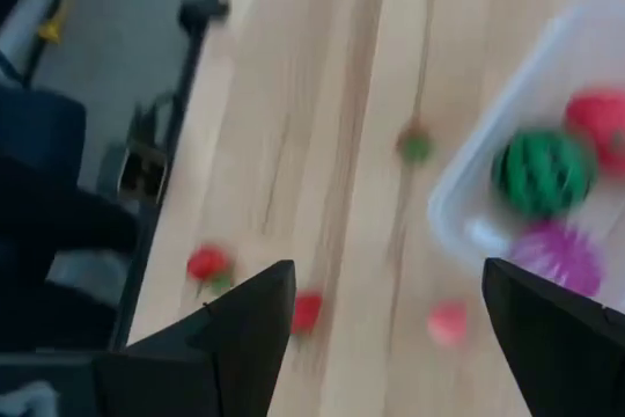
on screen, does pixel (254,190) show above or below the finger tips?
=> Above.
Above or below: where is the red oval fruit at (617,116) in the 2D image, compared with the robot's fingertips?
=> Above.
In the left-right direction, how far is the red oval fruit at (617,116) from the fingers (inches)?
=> 6.0 inches to the right.
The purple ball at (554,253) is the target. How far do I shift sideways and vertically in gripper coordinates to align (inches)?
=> 4.4 inches to the right, then 1.8 inches down.
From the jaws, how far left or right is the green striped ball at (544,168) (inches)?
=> 4.1 inches to the right.
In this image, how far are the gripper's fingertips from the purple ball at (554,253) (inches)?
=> 6.3 inches.
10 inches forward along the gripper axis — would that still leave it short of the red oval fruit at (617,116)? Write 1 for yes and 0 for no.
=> 0
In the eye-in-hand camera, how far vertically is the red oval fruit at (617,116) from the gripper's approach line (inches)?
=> 1.2 inches up.
